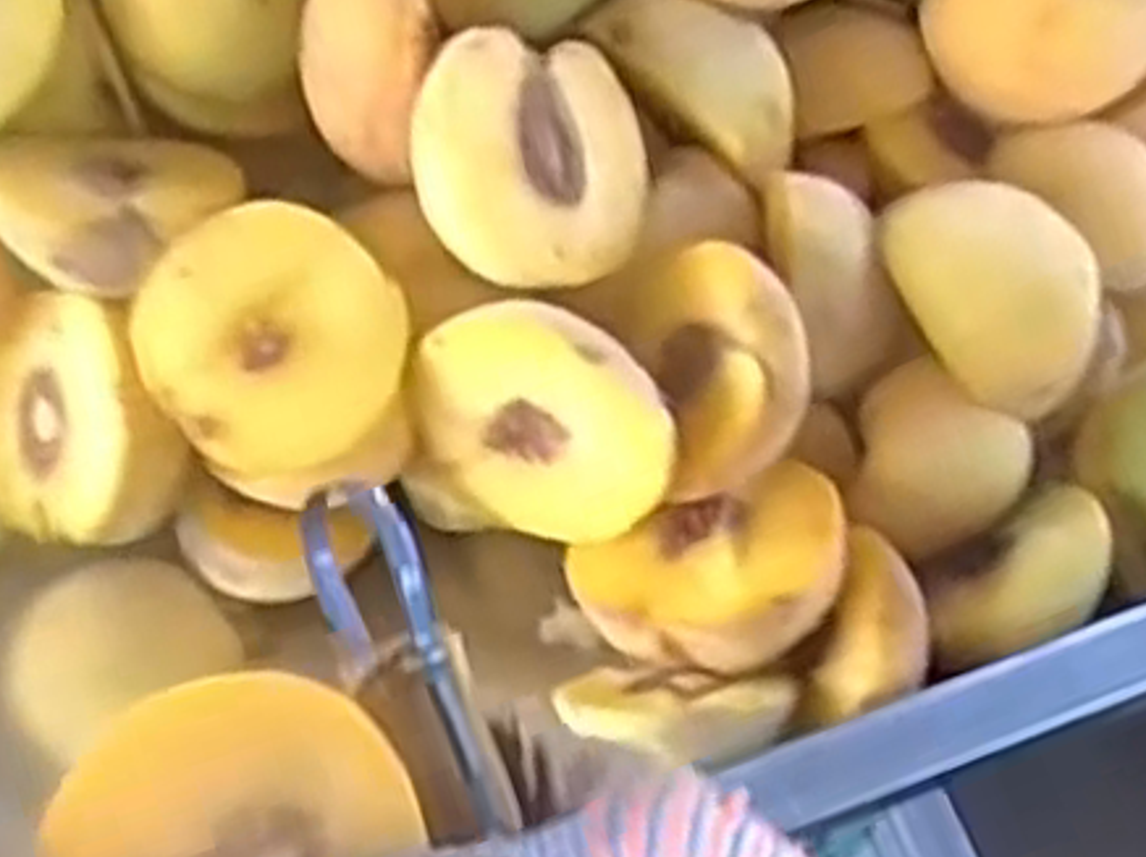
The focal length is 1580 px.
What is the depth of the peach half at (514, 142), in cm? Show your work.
Endpoints: (507, 29), (507, 288)
Actual size ≈ 7.0 cm
Size in pixels = 288 − 29 = 259 px
Depth = focal length × actual size / size in pixels = 1580 × 7.0 / 259 = 42.7 cm
